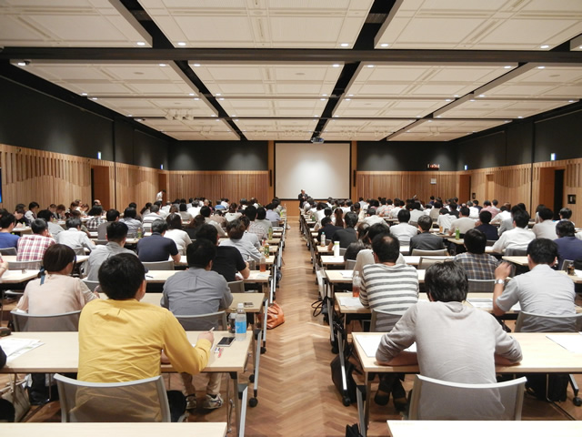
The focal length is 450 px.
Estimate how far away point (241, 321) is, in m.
3.111
